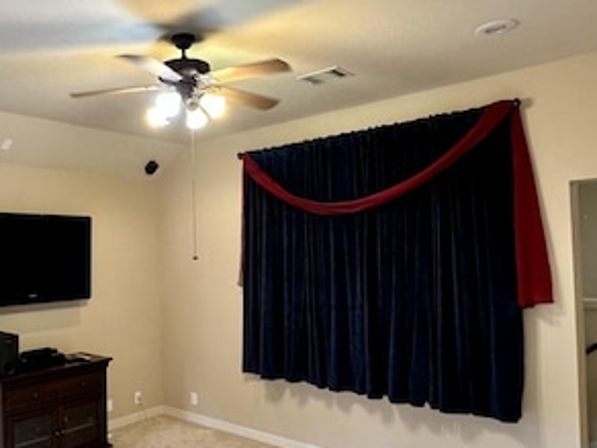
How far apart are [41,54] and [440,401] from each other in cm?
333

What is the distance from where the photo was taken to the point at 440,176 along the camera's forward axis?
13.4 ft

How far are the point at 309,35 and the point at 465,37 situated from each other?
835mm

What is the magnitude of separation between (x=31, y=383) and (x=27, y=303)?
765mm

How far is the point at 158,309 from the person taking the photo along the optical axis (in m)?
5.66

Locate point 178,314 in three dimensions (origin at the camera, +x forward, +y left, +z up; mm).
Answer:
(5547, 1254, -926)

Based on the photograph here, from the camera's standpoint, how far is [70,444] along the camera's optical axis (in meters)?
4.11

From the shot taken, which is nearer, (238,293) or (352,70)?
(352,70)

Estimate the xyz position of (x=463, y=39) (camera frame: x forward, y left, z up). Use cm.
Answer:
(325, -82, 97)

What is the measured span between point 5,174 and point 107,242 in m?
1.22

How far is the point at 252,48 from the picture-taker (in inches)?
120

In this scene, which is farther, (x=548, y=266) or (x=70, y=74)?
(x=548, y=266)

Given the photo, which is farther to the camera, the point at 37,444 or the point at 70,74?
the point at 37,444

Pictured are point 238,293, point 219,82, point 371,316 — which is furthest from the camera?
point 238,293

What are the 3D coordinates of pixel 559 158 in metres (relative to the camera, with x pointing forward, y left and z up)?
(3.84, -1.51, 0.39)

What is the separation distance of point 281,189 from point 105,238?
181 centimetres

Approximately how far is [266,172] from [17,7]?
111 inches

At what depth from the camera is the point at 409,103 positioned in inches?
171

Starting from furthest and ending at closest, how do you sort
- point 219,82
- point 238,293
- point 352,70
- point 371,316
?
point 238,293 → point 371,316 → point 352,70 → point 219,82

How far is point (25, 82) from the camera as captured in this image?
10.6ft

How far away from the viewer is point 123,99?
3.77 m

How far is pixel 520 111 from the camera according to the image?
3927 millimetres

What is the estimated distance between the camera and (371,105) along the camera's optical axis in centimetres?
449
